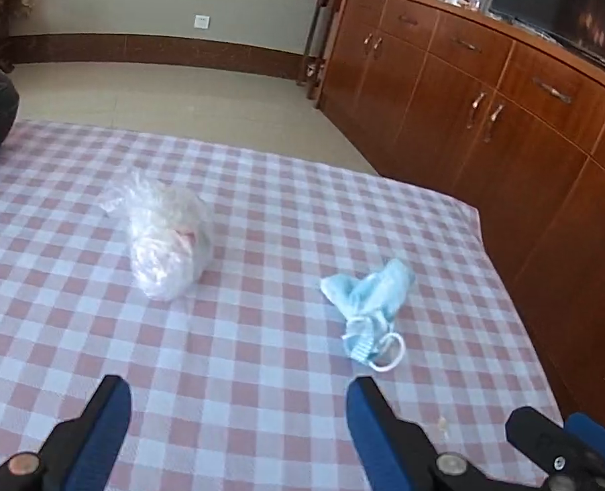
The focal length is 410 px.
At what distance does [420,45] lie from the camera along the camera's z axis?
1.370 m

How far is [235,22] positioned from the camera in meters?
2.233

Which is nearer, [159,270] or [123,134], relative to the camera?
[159,270]

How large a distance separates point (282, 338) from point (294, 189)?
0.191 m

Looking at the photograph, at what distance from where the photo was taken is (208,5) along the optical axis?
2106 mm

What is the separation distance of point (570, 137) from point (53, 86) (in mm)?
2144

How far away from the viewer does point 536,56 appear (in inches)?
35.82

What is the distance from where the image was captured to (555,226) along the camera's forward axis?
0.903 meters

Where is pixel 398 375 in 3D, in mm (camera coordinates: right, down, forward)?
(63, 81, 249)

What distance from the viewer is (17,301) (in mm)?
207

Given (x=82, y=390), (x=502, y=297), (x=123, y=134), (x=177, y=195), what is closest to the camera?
(x=82, y=390)

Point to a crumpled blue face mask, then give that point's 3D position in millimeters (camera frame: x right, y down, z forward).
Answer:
[371, 307], at (43, 37, 250)

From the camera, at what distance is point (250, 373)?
0.724ft

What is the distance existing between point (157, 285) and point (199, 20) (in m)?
2.432

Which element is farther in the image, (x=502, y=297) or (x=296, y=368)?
(x=502, y=297)

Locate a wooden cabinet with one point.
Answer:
(581, 171)

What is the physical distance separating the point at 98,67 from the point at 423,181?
1.885 meters

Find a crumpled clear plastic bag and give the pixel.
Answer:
(168, 243)

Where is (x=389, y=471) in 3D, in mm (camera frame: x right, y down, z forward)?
(21, 50, 81)

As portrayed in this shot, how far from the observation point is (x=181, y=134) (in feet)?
4.886
